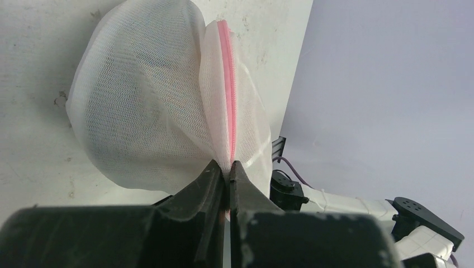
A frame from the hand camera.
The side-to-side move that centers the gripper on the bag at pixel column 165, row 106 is 38 mm left.
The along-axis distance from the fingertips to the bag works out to 24 mm.
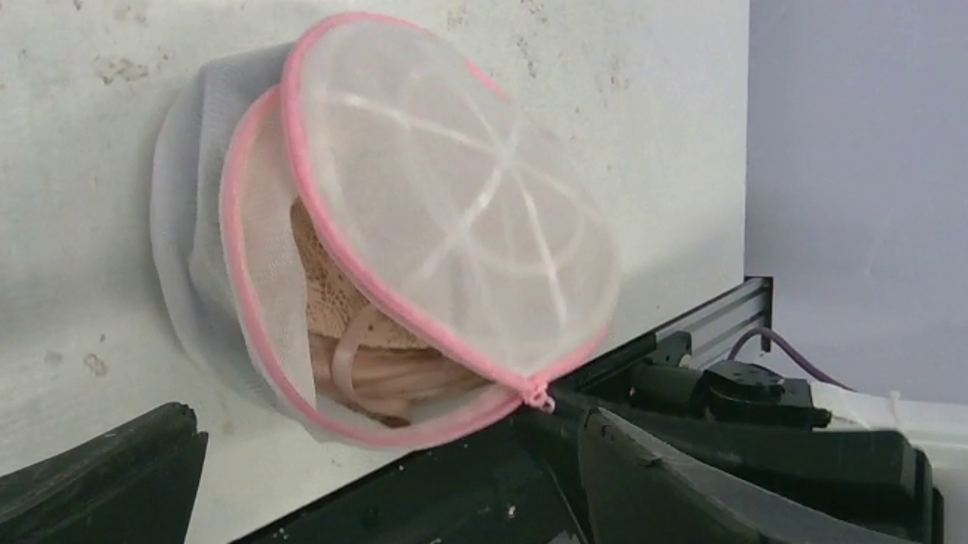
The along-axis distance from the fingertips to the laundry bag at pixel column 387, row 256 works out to 70 mm.
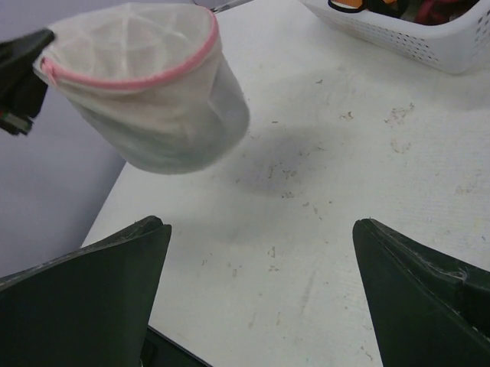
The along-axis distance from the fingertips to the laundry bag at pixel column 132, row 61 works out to 184 mm.
